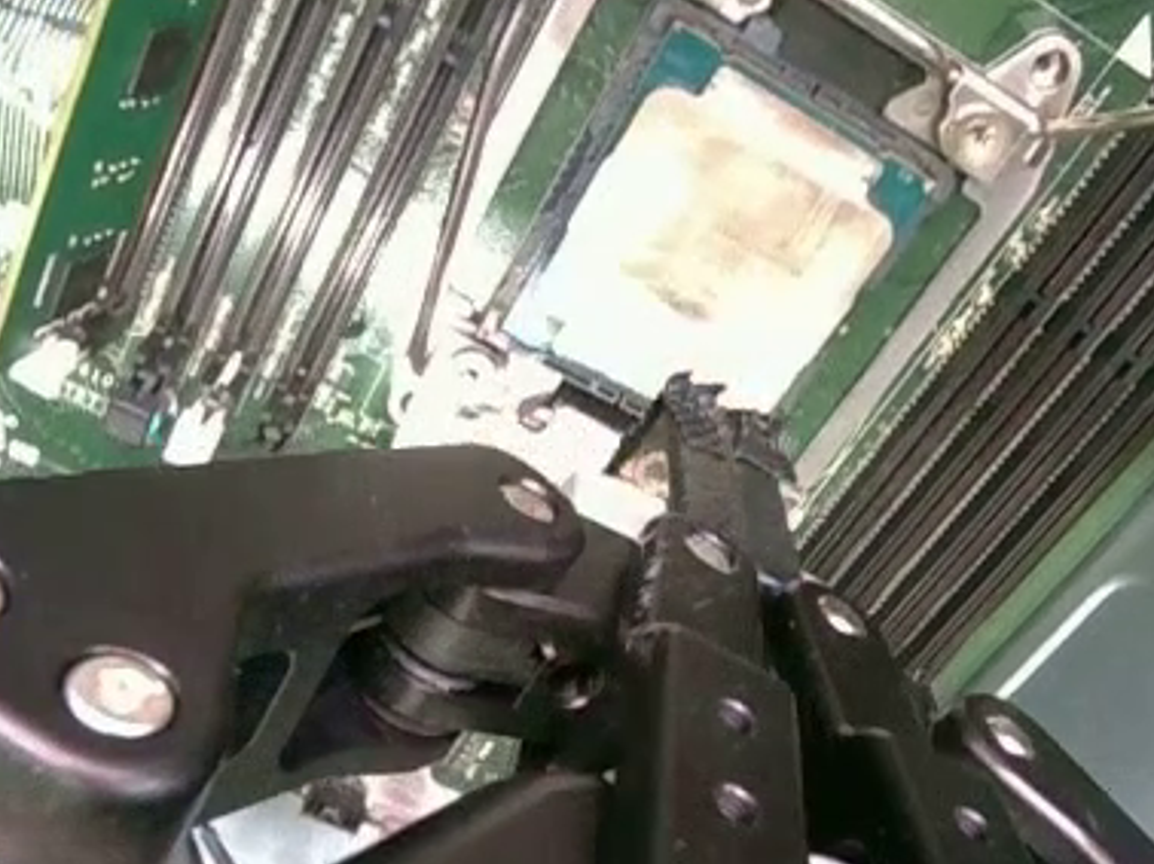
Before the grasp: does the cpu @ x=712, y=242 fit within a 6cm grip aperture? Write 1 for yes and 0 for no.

1

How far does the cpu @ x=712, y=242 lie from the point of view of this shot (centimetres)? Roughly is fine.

approximately 18cm

